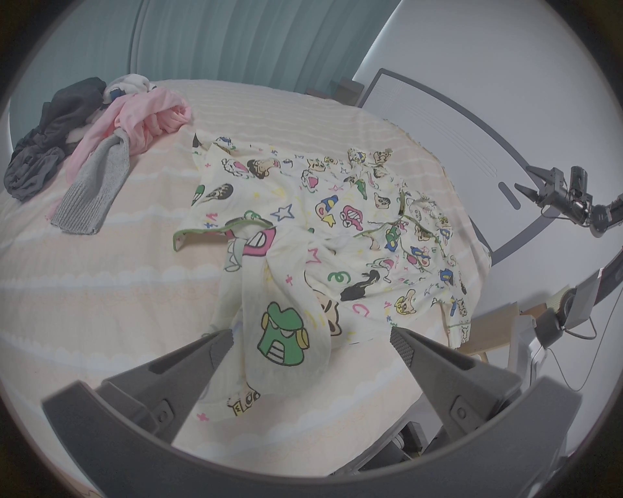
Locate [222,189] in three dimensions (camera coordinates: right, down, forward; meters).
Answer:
(-0.098, -0.065, 0.168)

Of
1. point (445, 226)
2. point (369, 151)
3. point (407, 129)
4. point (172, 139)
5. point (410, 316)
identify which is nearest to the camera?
point (410, 316)

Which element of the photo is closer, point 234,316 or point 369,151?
point 234,316

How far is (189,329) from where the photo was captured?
0.106 meters

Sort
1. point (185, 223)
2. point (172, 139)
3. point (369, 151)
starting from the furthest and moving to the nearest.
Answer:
point (369, 151) → point (172, 139) → point (185, 223)

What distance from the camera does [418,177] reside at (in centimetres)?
51.0

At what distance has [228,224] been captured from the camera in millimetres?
152

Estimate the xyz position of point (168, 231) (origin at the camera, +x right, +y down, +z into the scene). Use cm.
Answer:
(-14.8, -1.8, 14.2)

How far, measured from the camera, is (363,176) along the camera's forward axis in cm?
34.4

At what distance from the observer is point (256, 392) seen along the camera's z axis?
102 millimetres

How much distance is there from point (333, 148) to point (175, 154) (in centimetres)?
38.0

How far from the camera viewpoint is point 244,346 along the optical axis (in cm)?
11.1

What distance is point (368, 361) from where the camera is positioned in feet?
0.485

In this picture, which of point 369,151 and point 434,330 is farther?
point 369,151

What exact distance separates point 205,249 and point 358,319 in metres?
0.169

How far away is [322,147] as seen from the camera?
0.403 metres

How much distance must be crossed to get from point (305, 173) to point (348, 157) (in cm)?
22.2

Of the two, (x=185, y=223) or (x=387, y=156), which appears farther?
(x=387, y=156)

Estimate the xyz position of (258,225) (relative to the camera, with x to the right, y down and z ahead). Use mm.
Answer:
(-56, -25, 175)

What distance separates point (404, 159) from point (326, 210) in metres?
0.534

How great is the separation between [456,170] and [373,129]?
0.514 m

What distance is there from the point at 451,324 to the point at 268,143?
0.488m

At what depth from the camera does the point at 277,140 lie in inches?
13.39
